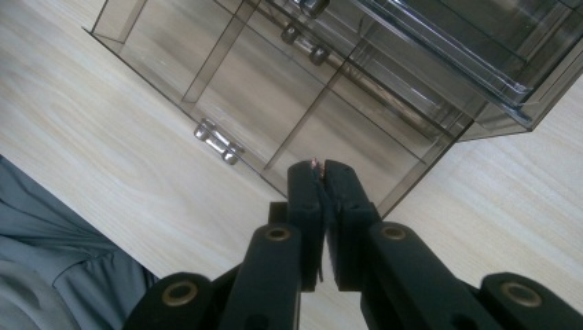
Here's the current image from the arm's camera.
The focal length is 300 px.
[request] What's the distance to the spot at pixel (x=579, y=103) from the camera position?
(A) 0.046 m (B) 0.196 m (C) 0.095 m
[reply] B
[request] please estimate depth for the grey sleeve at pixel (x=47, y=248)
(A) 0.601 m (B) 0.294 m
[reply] B
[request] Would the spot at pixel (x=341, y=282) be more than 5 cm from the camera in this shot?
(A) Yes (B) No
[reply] A
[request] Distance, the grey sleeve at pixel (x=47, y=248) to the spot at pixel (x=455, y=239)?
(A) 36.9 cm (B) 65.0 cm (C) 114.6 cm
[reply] A
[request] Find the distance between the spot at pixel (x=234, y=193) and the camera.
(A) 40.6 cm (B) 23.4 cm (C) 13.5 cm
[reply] B
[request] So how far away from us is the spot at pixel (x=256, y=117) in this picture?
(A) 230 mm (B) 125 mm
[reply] A
